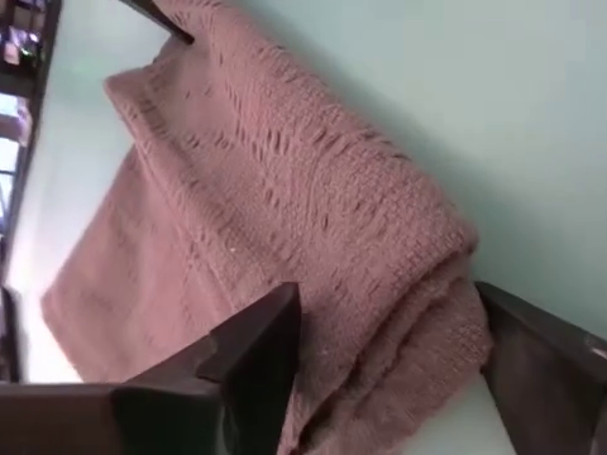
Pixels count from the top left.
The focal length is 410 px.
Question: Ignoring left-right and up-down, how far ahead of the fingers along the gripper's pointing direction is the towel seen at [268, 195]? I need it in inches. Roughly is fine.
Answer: 2 inches.

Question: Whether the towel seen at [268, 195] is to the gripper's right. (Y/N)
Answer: N.

